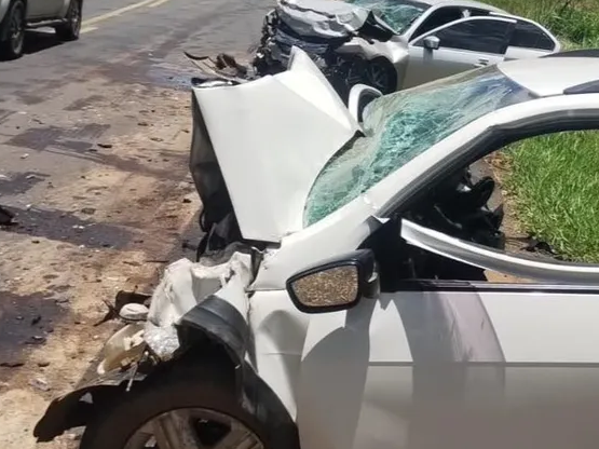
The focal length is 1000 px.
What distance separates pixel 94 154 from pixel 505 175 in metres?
4.20

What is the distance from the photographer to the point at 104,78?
42.2ft

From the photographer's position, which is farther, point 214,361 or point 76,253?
point 76,253

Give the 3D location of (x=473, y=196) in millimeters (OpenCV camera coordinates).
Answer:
(682, -108, 3882)

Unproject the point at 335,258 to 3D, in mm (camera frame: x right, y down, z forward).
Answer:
(105, 99, 2917)

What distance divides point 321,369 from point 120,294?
1.13 meters

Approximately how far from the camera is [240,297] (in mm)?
3072

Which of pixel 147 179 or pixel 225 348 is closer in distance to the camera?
pixel 225 348

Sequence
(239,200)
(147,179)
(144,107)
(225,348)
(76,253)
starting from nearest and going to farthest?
1. (225,348)
2. (239,200)
3. (76,253)
4. (147,179)
5. (144,107)

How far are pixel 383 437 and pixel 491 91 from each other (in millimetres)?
1310

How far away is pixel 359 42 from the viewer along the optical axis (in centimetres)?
1215

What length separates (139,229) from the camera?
708 centimetres

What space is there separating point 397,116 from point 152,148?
19.8ft

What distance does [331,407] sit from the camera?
2966 mm

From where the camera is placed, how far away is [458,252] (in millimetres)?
3011

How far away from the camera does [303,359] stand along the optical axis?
2.96 meters

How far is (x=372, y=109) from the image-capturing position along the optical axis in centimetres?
432

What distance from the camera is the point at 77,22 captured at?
1570cm

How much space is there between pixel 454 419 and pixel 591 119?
101 centimetres

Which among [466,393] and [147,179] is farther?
[147,179]

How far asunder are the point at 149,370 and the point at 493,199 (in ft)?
6.40

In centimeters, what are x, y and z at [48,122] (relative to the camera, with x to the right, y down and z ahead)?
(-247, -100, 996)

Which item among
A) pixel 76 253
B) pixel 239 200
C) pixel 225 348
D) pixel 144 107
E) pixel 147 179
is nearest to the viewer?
pixel 225 348
